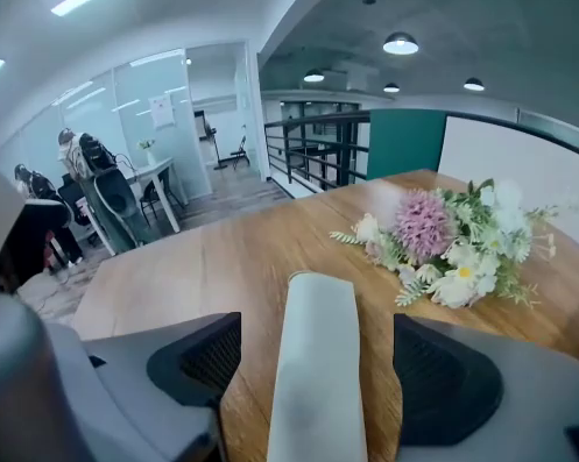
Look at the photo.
the white desk seen at (x=155, y=171) camera range	5.3 ft
greater camera distance (the spot at (x=225, y=106), the spot at (x=237, y=214))	the spot at (x=225, y=106)
the spot at (x=283, y=77) depth	12.5 ft
sensor-to-spot at (x=282, y=87) distance	12.9 ft
the spot at (x=198, y=176) camera depth	8.8 ft
less depth (the spot at (x=421, y=274) vs the spot at (x=298, y=219))	the spot at (x=421, y=274)
Euclidean distance the white desk seen at (x=155, y=171) to the spot at (x=298, y=219)	6.6 ft
measured distance the spot at (x=198, y=176) to the spot at (x=283, y=77)	11.7 ft
